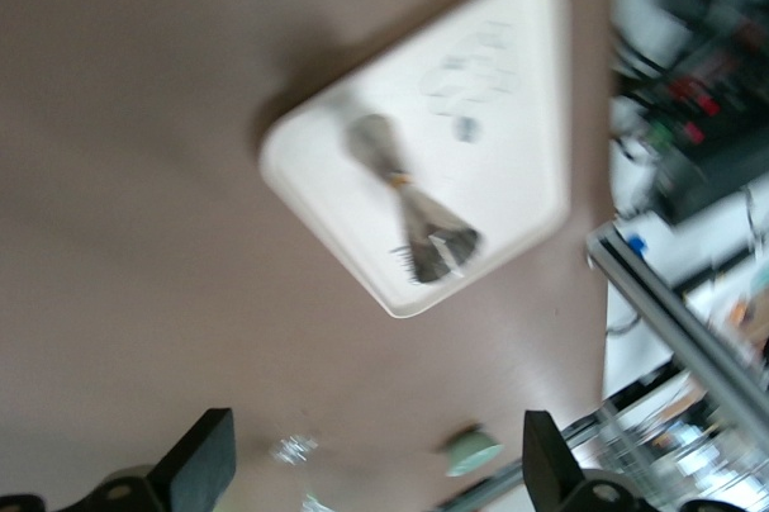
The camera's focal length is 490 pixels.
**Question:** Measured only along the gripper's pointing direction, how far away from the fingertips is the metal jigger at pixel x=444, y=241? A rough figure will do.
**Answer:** 116 mm or so.

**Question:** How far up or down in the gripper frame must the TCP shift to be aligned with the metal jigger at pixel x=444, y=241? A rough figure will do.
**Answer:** 59 mm up in the tool frame.

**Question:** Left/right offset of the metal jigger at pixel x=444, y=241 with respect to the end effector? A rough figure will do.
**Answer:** 29 mm right, more or less.

